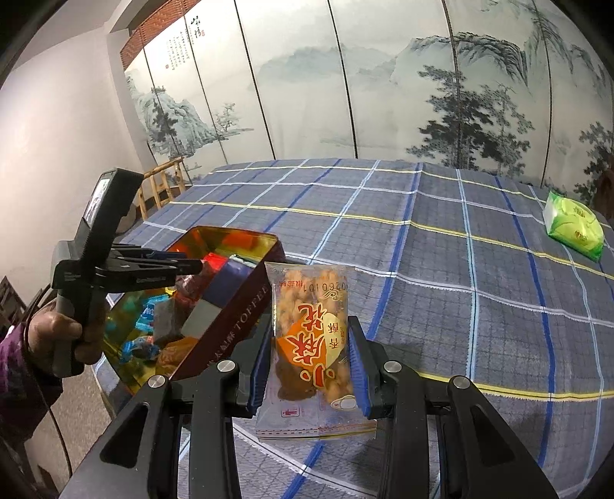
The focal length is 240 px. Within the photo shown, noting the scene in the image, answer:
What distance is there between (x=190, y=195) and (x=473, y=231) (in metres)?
0.710

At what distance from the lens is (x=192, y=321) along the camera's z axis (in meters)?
0.224

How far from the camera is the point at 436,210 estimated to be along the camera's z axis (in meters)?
0.341

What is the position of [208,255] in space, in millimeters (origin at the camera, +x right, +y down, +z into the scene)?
(-152, -7, 339)

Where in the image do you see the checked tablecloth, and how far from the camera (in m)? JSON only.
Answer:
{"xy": [460, 276], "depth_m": 0.236}

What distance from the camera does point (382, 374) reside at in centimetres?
7.5

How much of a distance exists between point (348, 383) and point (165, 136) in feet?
7.313

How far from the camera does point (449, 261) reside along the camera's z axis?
256 mm

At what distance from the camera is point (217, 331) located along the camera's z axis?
197 mm

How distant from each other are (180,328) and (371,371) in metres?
0.232

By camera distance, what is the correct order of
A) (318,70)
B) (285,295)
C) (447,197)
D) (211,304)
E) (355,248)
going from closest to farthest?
(285,295), (211,304), (355,248), (447,197), (318,70)

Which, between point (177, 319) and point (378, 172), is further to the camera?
point (378, 172)

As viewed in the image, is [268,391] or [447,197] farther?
[447,197]

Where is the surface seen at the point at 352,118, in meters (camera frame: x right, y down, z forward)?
(0.205, -0.658, 0.943)

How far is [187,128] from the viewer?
1.447 meters

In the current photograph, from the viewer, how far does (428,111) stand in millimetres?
746

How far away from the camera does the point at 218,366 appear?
7.5cm

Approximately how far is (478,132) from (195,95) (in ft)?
5.596
